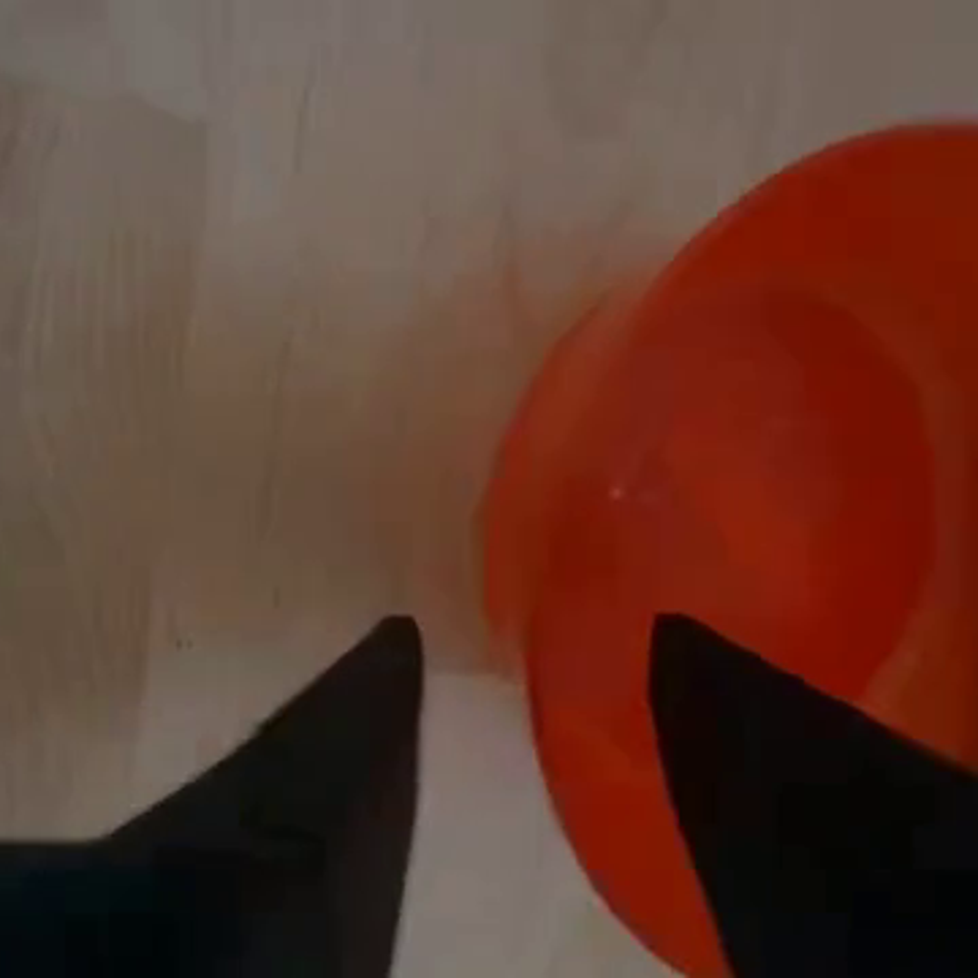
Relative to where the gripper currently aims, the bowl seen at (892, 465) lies 5.8 centimeters right and 1.2 centimeters up.
